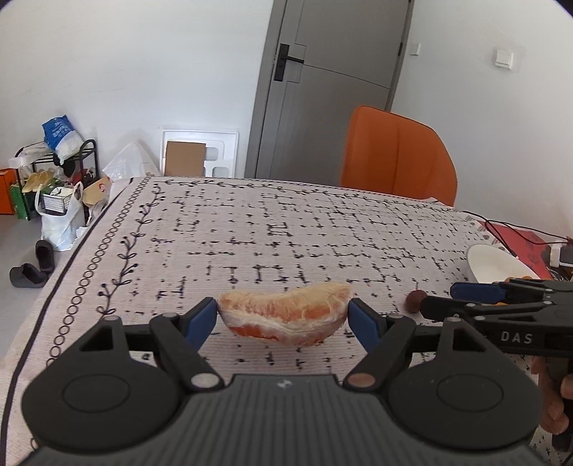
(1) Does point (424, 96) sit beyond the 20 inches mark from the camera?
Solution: Yes
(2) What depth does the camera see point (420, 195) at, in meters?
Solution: Approx. 0.806 meters
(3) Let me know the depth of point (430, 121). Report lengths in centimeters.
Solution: Approx. 121.2 centimeters
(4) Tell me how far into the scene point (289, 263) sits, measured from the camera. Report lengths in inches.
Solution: Approx. 10.6 inches
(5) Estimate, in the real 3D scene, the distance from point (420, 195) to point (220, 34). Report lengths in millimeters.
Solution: Approx. 1340 millimeters
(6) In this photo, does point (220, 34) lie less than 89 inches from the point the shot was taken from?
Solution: Yes
